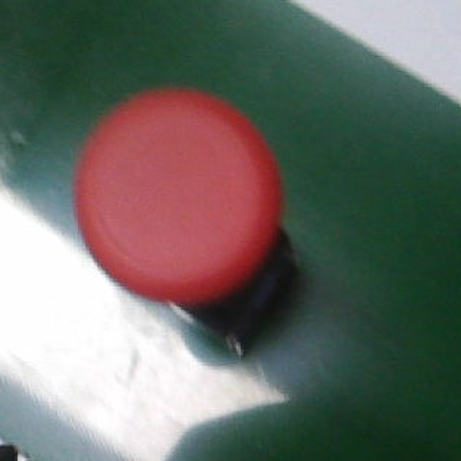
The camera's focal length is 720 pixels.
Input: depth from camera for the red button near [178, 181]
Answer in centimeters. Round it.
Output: 11 cm
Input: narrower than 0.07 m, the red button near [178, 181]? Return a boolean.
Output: true
